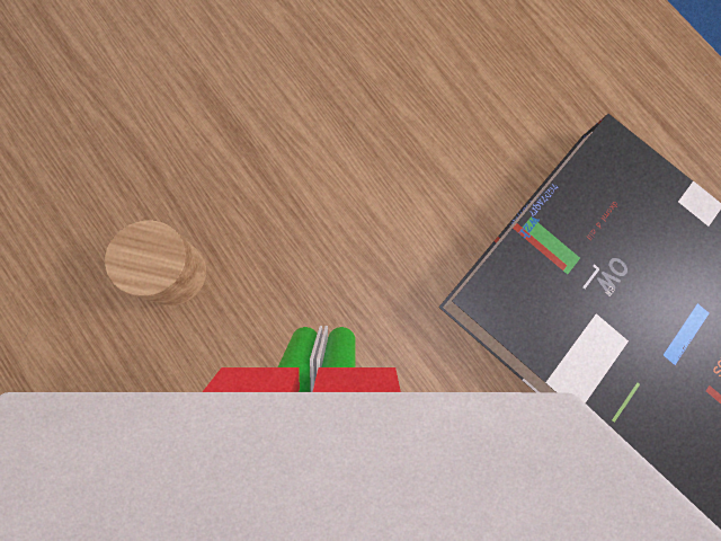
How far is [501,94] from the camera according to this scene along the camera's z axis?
29.8cm

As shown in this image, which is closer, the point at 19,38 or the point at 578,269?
the point at 578,269

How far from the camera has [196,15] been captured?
0.290 m

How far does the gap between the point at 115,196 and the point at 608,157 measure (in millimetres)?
303

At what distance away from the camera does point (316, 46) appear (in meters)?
0.293

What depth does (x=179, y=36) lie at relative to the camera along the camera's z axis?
286 mm

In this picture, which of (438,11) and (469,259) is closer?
(469,259)

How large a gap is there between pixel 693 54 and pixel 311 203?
307 millimetres

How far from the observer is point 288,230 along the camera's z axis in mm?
265

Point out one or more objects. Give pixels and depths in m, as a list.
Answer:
- book (614, 302): 0.243 m
- cylinder (154, 264): 0.215 m

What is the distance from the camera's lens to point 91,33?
0.281 metres

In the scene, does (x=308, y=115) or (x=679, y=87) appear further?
(x=679, y=87)

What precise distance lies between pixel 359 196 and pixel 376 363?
105 millimetres

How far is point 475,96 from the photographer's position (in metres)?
0.296

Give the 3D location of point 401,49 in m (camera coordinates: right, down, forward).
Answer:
(0.029, -0.155, 0.298)

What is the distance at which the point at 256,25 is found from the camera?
0.293 meters

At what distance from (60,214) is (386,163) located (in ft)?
0.662

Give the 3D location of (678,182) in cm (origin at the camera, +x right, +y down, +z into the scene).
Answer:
(19.5, -5.4, 26.2)
